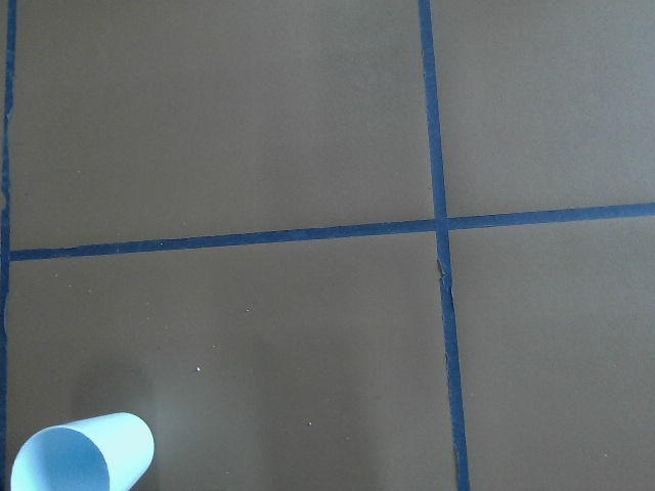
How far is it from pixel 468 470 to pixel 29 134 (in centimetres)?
49.3

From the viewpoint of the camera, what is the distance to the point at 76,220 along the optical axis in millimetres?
436

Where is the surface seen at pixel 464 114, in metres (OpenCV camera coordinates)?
(0.115, -0.110, 0.402)

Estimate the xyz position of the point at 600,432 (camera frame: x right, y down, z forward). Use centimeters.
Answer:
(21.1, 14.6, 36.6)

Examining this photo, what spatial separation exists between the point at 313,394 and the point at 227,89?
280 millimetres

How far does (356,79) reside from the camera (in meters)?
0.416

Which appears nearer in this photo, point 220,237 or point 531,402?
point 531,402

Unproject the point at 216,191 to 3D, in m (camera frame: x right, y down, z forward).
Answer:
(-0.100, -0.047, 0.422)

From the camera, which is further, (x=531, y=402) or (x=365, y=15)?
(x=365, y=15)

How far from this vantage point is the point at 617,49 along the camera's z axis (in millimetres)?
392

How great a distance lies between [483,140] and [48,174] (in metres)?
0.396

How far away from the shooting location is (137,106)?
439mm

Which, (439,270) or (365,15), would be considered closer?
(439,270)

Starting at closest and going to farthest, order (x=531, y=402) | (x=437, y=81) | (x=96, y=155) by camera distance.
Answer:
(x=531, y=402)
(x=437, y=81)
(x=96, y=155)

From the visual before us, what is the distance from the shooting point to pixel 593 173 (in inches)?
15.15

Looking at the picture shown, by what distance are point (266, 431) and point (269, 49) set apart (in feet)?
1.098

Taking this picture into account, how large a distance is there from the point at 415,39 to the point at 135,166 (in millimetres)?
275

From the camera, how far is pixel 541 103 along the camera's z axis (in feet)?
1.295

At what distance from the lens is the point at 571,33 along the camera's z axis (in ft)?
1.303

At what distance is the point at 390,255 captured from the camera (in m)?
0.398

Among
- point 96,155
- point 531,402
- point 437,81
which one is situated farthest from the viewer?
point 96,155

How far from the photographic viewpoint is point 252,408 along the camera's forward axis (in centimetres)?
40.0

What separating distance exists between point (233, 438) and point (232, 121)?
276 millimetres
